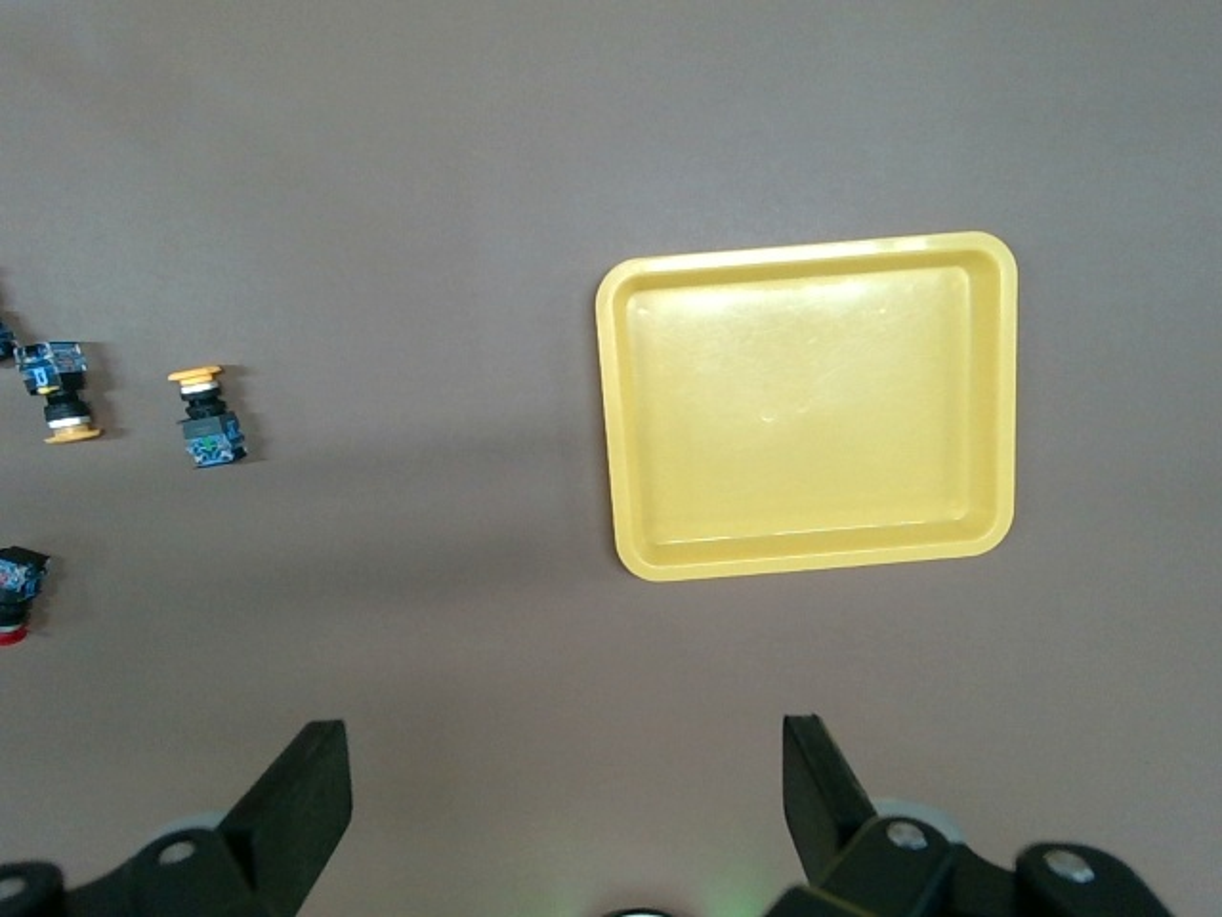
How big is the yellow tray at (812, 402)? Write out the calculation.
Actual size ≈ 33.5 cm
Edge pixels: (606, 424), (1017, 390)
Apparent size = √((1017 - 606)² + (424 - 390)²) = 412 px
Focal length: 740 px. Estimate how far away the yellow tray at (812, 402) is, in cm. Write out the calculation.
Distance = focal length · actual size / apparent size = 740 · 33.5 / 412 = 60.2 cm
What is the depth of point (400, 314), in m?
0.604
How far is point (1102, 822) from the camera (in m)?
0.692
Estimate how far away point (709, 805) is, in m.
0.689
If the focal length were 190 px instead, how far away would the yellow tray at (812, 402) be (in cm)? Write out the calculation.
Distance = focal length · actual size / apparent size = 190 · 33.5 / 412 = 15.4 cm
